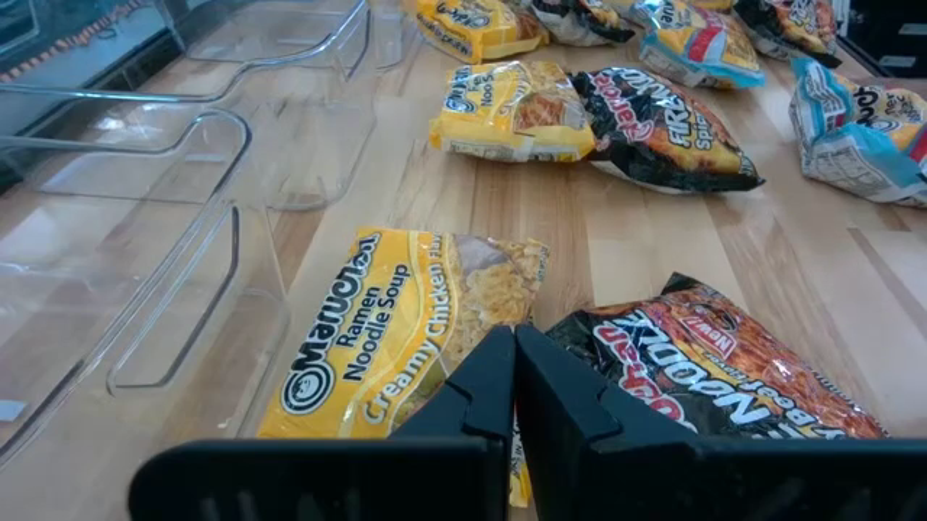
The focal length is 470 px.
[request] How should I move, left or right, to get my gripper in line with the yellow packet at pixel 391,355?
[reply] left
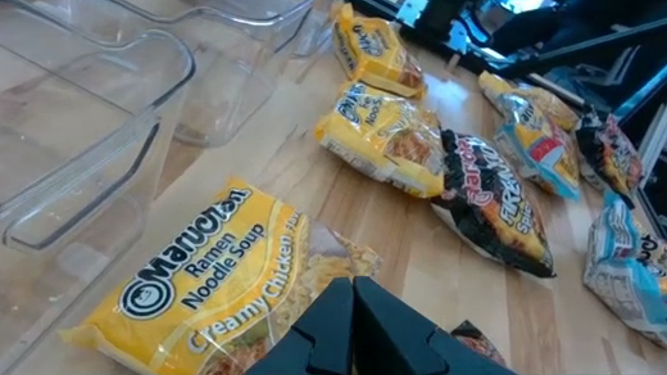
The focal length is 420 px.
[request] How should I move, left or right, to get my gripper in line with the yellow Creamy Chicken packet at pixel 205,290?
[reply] left
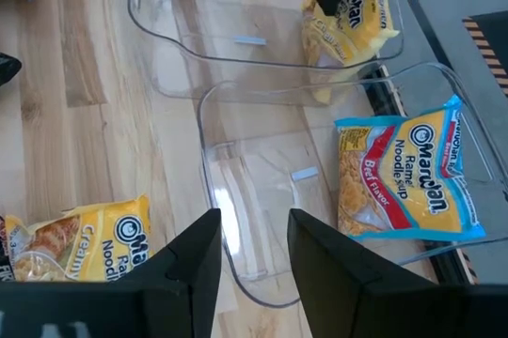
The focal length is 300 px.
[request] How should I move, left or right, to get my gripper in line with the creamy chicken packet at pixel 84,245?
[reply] left
